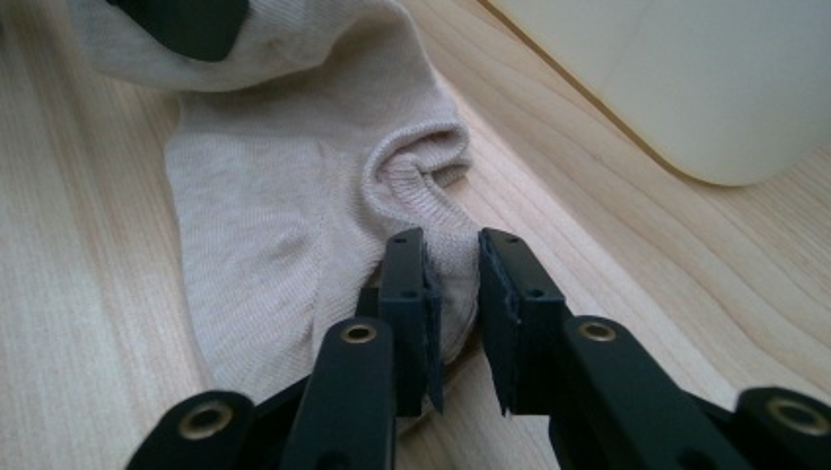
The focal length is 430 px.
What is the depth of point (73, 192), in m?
0.12
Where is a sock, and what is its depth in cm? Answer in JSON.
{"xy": [316, 155], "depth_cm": 12.0}
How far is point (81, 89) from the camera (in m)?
0.14
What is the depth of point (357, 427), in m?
0.05
